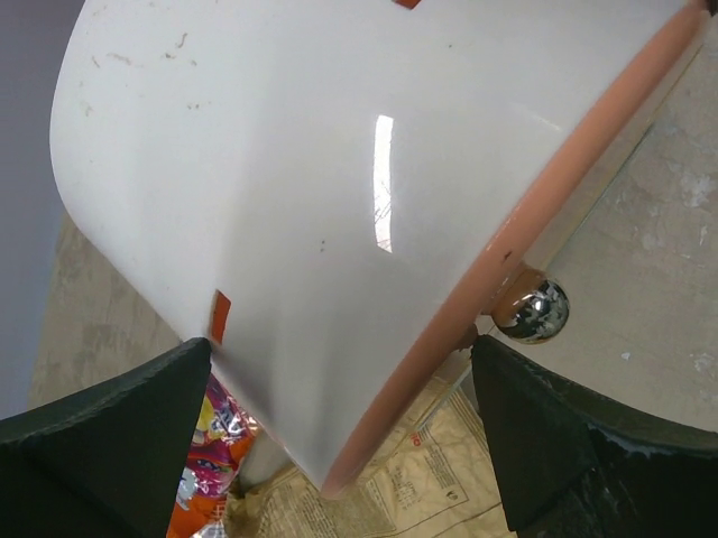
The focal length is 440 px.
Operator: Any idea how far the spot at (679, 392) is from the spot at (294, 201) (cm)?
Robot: ~32 cm.
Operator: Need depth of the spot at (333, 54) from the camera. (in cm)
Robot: ~10 cm.
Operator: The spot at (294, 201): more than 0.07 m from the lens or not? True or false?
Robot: True.
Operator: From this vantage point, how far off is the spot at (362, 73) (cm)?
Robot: ~10 cm.
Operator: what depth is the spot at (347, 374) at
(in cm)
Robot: ~10 cm.
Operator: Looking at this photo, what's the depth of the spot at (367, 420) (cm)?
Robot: ~10 cm.
